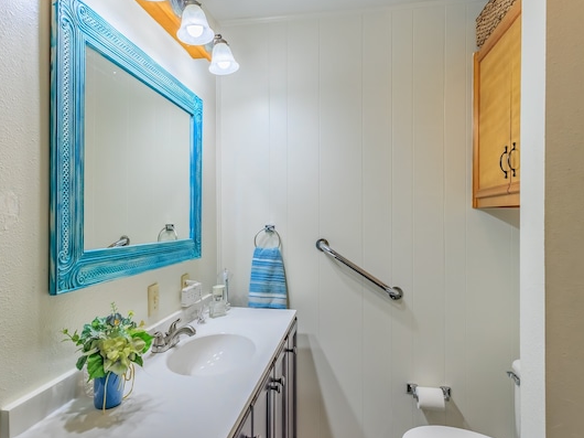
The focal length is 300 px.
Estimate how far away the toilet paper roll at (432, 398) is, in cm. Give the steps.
Edge pixels: (416, 398), (445, 398)
True size ~ 14.4 cm
Size in pixels = 445 - 416 = 29 px
Depth = focal length * true size / size in pixels = 300 * 14.4 / 29 = 149.0 cm
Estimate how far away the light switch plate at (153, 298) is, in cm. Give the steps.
Edge pixels: (153, 283), (153, 316)
True size ~ 13.3 cm
Size in pixels = 316 - 283 = 33 px
Depth = focal length * true size / size in pixels = 300 * 13.3 / 33 = 120.9 cm
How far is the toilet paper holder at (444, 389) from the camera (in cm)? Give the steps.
Edge pixels: (406, 390), (451, 394)
True size ~ 23.9 cm
Size in pixels = sqrt((451 - 406)**2 + (394 - 390)**2) = 45 px
Depth = focal length * true size / size in pixels = 300 * 23.9 / 45 = 159.3 cm
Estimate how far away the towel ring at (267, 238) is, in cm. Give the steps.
Edge pixels: (253, 239), (281, 239)
True size ~ 15.9 cm
Size in pixels = 281 - 253 = 28 px
Depth = focal length * true size / size in pixels = 300 * 15.9 / 28 = 170.4 cm
